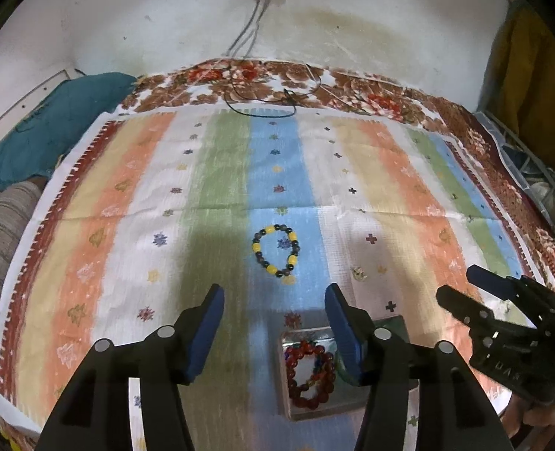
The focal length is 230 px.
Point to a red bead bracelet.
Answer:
(310, 375)

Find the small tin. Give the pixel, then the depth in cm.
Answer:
(322, 412), 18.5 cm

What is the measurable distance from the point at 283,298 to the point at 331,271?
80 millimetres

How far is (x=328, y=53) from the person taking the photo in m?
0.712

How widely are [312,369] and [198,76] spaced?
929 millimetres

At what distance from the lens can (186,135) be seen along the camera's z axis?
0.490 m

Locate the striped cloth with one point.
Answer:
(400,181)

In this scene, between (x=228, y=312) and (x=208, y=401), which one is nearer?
(x=208, y=401)

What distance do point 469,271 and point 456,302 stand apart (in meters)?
0.078

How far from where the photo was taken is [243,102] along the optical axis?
625mm

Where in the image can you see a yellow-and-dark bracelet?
[276, 250]

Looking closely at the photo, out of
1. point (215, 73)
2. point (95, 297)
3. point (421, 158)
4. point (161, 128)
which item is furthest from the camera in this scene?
point (215, 73)

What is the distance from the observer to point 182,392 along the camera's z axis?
0.186 meters

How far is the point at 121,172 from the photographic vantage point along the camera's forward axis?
1.315 ft

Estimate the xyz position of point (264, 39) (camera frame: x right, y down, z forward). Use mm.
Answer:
(-47, -720, 665)

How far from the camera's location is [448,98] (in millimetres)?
789

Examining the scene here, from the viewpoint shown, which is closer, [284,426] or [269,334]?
[284,426]

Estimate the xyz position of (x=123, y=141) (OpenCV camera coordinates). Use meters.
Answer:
(-0.405, -0.226, 0.474)

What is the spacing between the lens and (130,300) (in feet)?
0.807

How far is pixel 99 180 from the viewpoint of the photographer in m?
0.385

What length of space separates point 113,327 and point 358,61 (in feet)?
3.659
